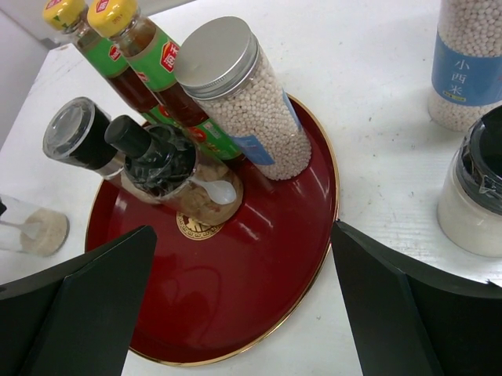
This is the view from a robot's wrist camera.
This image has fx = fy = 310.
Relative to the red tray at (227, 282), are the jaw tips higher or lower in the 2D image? The jaw tips are higher in the 2D image.
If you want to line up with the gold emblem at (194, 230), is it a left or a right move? My answer: left.
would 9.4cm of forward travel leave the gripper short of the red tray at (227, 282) nope
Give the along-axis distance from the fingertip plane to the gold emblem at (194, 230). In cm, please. Approx. 10.1cm.
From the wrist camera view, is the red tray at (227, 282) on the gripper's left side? yep
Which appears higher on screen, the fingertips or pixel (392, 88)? Pixel (392, 88) is higher in the camera image.
